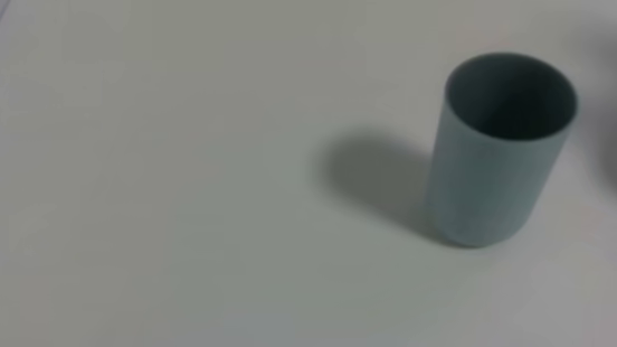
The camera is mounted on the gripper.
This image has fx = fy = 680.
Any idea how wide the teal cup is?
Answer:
Approx. 6.3 centimetres.
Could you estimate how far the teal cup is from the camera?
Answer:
Approx. 34.2 centimetres.
